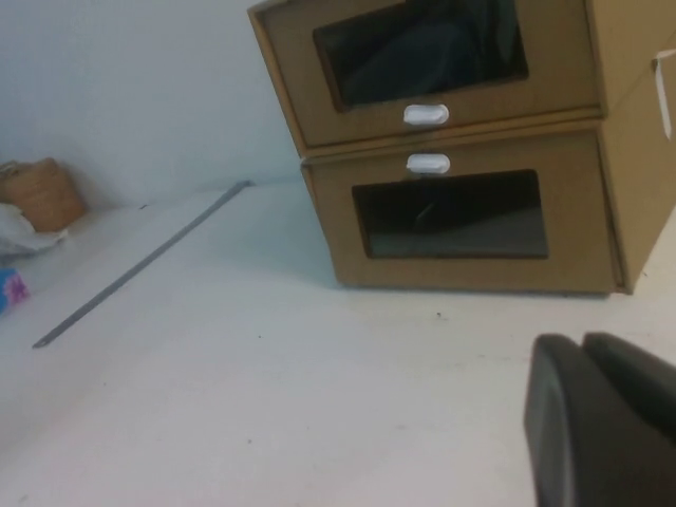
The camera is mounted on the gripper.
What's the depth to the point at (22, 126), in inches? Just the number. 50.7
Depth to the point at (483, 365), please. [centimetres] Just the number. 46.4
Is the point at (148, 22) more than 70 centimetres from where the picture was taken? Yes
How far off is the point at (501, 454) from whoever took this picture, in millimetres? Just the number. 382
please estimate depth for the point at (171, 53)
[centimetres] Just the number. 101.6
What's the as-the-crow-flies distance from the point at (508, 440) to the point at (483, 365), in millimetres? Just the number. 81
